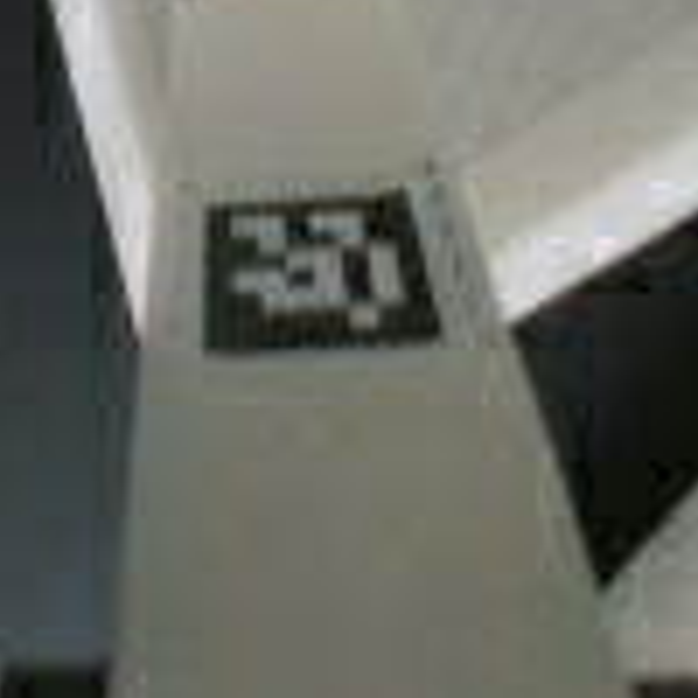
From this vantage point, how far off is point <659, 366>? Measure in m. 0.199 m
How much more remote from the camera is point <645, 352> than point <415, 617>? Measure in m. 0.128 m
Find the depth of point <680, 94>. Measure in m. 0.179 m
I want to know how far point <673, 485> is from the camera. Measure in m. 0.204 m
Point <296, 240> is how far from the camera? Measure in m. 0.098 m
